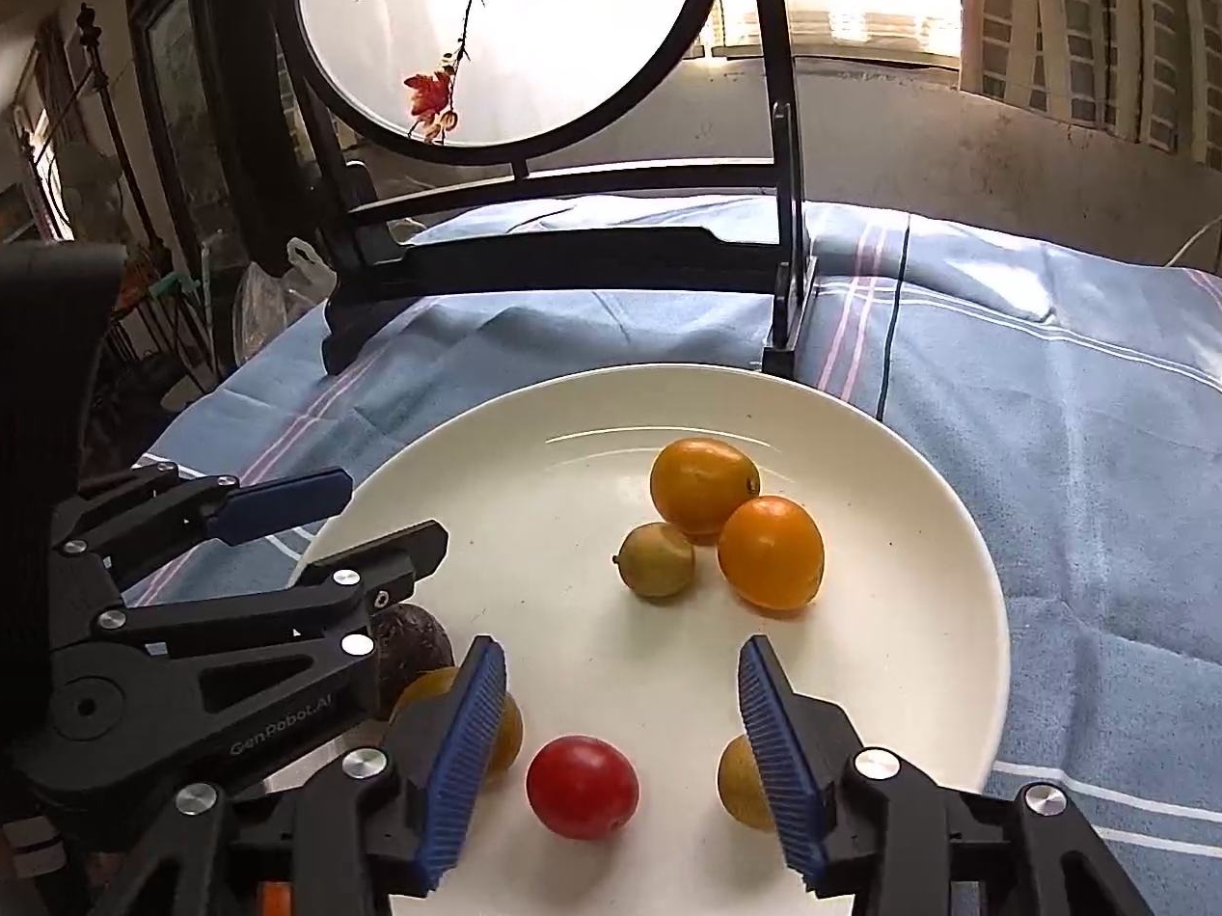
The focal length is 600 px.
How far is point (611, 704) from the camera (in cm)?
18.6
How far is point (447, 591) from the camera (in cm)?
23.1
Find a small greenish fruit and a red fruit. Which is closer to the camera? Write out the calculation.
Small greenish fruit: pixel (656, 560), depth ≈ 20.1 cm
Red fruit: pixel (581, 788), depth ≈ 14.1 cm
Compare the depths: 14.1 < 20.1
Closer: red fruit
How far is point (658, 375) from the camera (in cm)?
26.9
